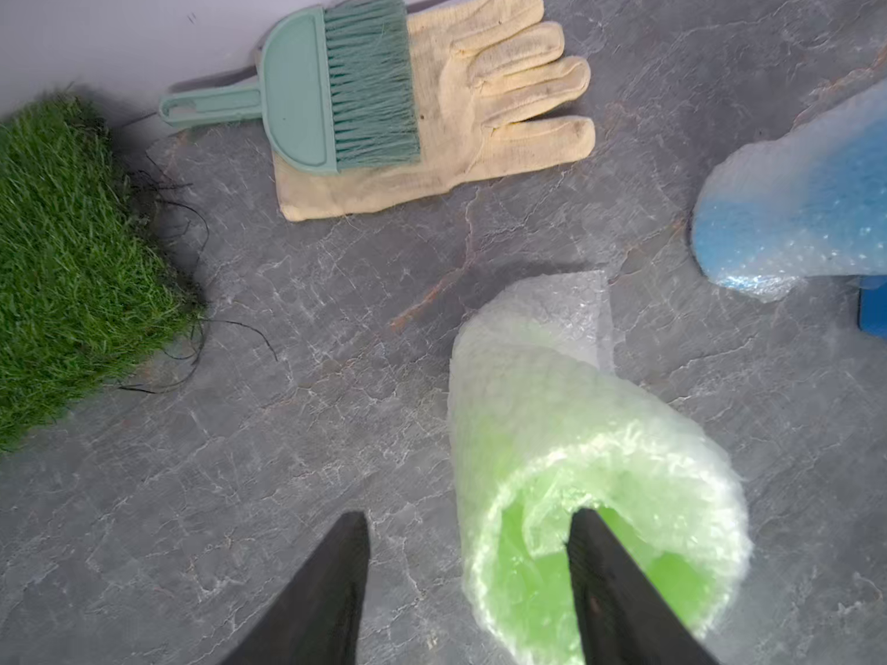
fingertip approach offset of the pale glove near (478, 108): 26.7cm
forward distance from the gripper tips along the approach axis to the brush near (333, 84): 27.4cm
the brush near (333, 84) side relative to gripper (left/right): left
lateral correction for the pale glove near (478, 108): right
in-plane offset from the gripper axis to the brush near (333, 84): 9.5cm left, 9.9cm up
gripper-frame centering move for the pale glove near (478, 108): 1.4cm right, 8.5cm up
